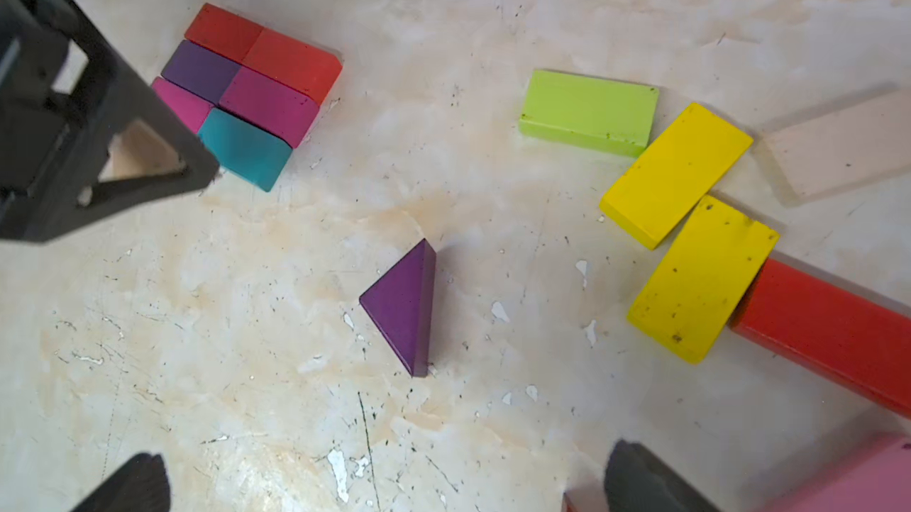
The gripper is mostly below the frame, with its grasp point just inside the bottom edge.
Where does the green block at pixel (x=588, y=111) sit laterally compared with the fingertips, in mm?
98 mm to the right
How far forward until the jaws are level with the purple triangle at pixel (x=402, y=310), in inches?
approximately 4.4 in
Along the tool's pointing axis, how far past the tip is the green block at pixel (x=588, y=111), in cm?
approximately 16.7 cm
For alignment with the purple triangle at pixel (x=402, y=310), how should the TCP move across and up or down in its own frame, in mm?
7 mm to the right; 50 mm down
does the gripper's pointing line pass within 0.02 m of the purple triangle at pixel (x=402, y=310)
no
